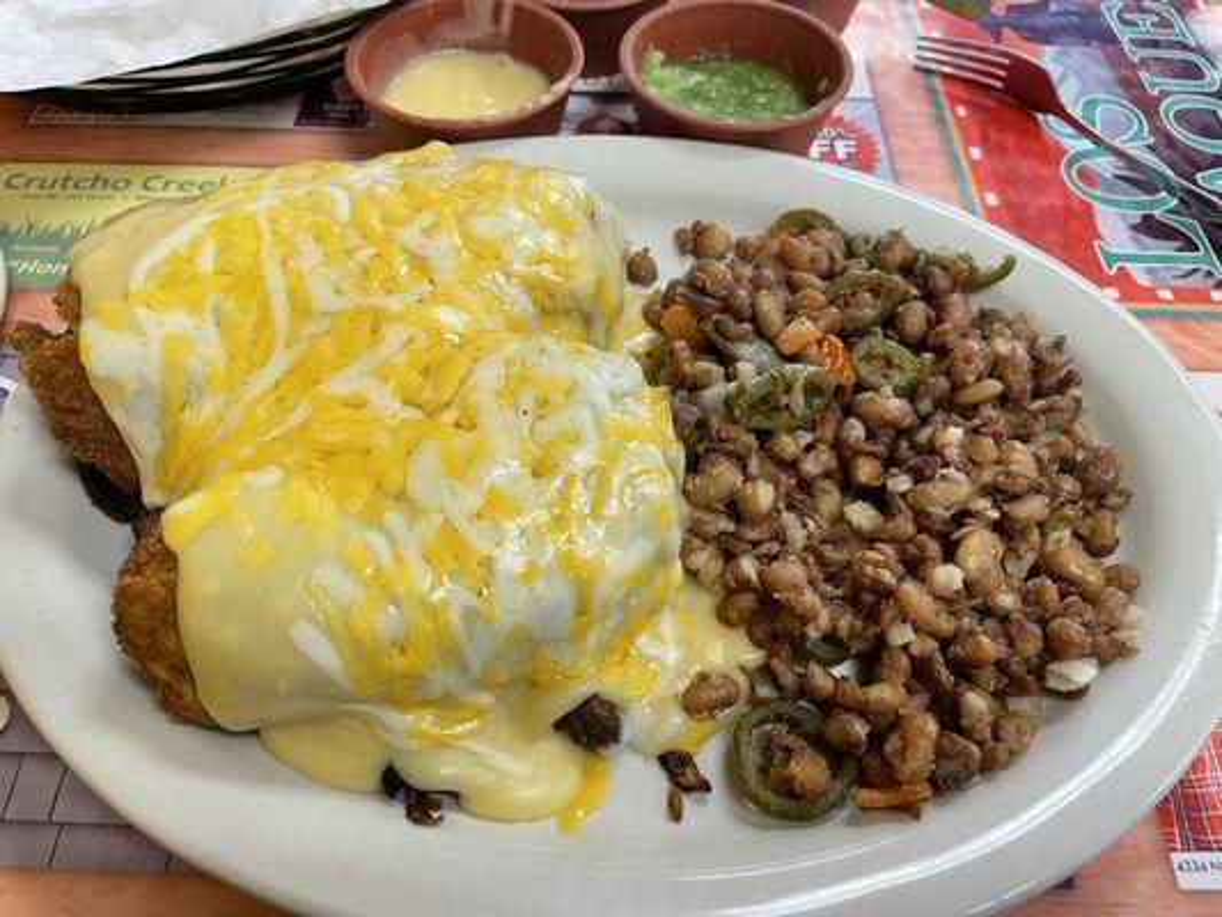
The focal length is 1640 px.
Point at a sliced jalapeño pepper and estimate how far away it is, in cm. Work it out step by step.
Location: (755, 762)
Edge pixels: (739, 718), (837, 808)
Size in the image = sqrt((837 - 739)**2 + (808 - 718)**2) = 133 px
Actual size ~ 2.8 cm
Depth = focal length * actual size / size in the image = 1640 * 2.8 / 133 = 34.5 cm
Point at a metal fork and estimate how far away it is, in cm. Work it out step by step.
Location: (1042, 102)
Edge pixels: (922, 35), (1220, 209)
Size in the image = sqrt((1220 - 922)**2 + (209 - 35)**2) = 345 px
Actual size ~ 11.0 cm
Depth = focal length * actual size / size in the image = 1640 * 11.0 / 345 = 52.3 cm
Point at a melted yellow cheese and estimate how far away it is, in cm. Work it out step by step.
Location: (404, 471)
Edge pixels: (230, 186), (601, 792)
Size in the image = sqrt((601 - 230)**2 + (792 - 186)**2) = 711 px
Actual size ~ 14.9 cm
Depth = focal length * actual size / size in the image = 1640 * 14.9 / 711 = 34.4 cm
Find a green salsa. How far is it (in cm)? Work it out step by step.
Location: (723, 88)
Edge pixels: (640, 72), (810, 104)
Size in the image = sqrt((810 - 640)**2 + (104 - 72)**2) = 173 px
Actual size ~ 5.1 cm
Depth = focal length * actual size / size in the image = 1640 * 5.1 / 173 = 48.3 cm
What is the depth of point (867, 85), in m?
0.528
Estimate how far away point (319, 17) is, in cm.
47.8
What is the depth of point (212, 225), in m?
0.371
